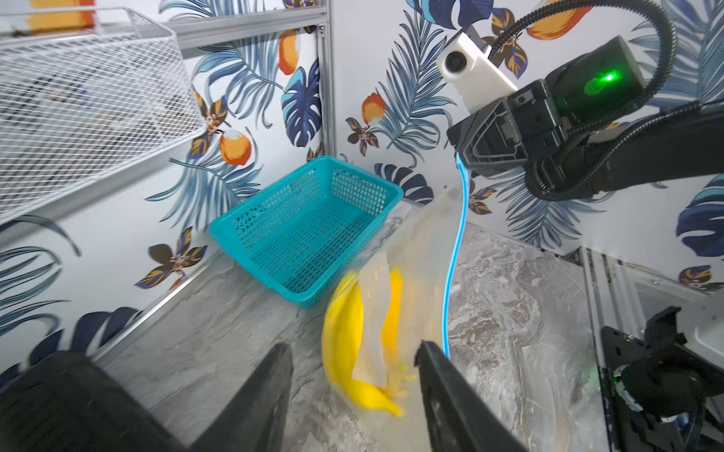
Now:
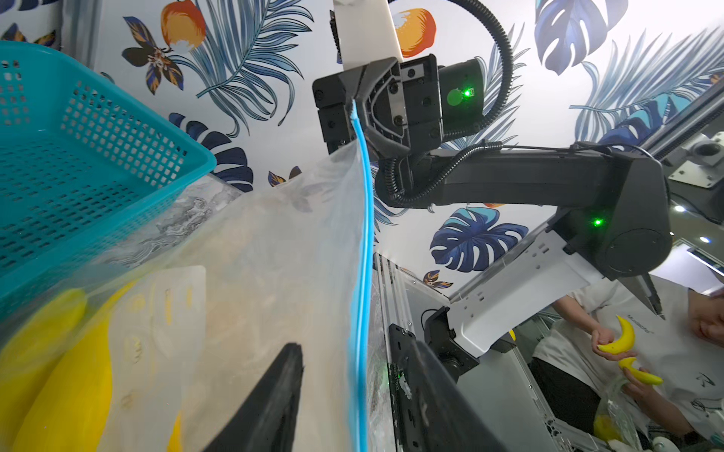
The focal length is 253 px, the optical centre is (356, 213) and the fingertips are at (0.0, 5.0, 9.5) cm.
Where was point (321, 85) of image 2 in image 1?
[450, 134]
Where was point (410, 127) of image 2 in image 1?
[525, 142]
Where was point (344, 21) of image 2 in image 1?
[460, 84]
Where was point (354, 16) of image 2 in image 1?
[466, 80]
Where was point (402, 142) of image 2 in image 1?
[516, 158]
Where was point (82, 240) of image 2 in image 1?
[349, 249]
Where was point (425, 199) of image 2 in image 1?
[585, 189]
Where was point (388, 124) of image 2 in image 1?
[499, 150]
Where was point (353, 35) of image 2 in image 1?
[469, 90]
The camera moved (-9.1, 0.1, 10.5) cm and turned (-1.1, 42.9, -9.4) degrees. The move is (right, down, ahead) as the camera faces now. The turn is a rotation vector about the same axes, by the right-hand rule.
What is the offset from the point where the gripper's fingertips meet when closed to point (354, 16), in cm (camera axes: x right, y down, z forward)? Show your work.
Same point in image 1: (466, 80)
Lens distortion: small
Corrected for the turn = (466, 80) rotated by (1.1, -42.9, 9.4) degrees = (288, 85)
Parallax in y = 85 − 16 = 69 px
Pixels from centre = 85 − 213 = -128 px
Depth = (focal length × move down − pixels from centre × move ahead) ÷ parallax = (253 × 0.1 − (-128) × 10.5) ÷ 69 = (25.3 − (-1344)) ÷ 69 = 1369.3 ÷ 69 = 19.8 cm
Right of the camera ≈ -0.2 cm
Down from the camera ≈ -14.4 cm
From the fingertips = (right, down, depth) − fingertips = (-0.2, -14.4, 19.8) − (0.0, 5.0, 9.5) = (-0.2, -19.4, 10.3) cm
Between the fingers? no
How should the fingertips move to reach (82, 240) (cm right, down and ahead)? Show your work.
Same point in image 1: (349, 249)
Lens distortion: small
Corrected for the turn = (349, 249) rotated by (1.1, -42.9, 9.4) degrees = (100, 235)
Parallax in x = 100 − 82 = 18 px
Pixels from centre = 100 − 356 = -256 px
Depth = (focal length × move right − pixels from centre × move ahead) ÷ parallax = (253 × (-9.1) − (-256) × 10.5) ÷ 18 = (-2302.3 − (-2688)) ÷ 18 = 385.7 ÷ 18 = 21.4 cm
Right of the camera ≈ -23.3 cm
Down from the camera ≈ 2.2 cm
From the fingertips = (right, down, depth) − fingertips = (-23.3, 2.2, 21.4) − (0.0, 5.0, 9.5) = (-23.3, -2.8, 11.9) cm
Between the fingers? no
